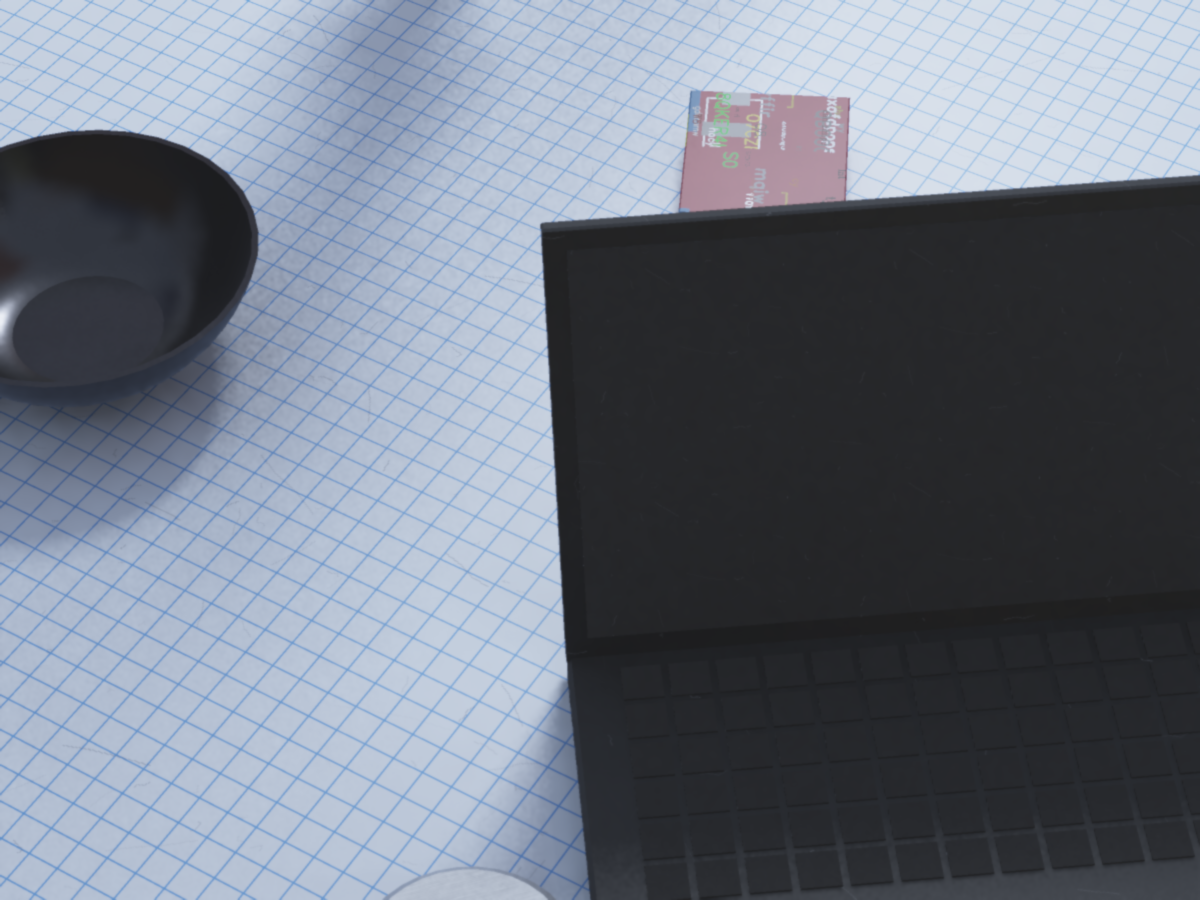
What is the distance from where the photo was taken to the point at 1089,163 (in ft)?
4.519

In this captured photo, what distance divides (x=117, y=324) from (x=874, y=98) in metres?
0.380

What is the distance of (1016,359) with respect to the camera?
111.9 cm

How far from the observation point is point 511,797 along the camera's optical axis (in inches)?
44.70

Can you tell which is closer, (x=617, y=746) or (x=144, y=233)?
(x=617, y=746)

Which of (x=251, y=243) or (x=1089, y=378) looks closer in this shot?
(x=1089, y=378)

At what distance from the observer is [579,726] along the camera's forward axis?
3.750 ft

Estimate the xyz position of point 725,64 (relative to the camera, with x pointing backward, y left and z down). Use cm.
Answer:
(-143.0, -6.1, -18.8)

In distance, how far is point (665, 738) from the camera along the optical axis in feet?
3.735

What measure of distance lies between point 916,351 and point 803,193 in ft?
0.750

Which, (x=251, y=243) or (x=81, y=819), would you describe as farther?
(x=251, y=243)

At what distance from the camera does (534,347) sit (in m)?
1.301

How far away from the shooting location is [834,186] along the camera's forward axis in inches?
52.35

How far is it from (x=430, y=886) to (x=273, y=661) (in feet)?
0.507

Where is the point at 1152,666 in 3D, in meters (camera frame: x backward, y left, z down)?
(-1.158, -0.219, 0.086)

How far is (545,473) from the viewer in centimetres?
125.0

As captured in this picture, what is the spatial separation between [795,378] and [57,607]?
324 millimetres

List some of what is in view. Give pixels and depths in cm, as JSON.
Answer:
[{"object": "bowl", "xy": [114, 263], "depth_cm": 133.4}, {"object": "box", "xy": [763, 150], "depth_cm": 134.7}]
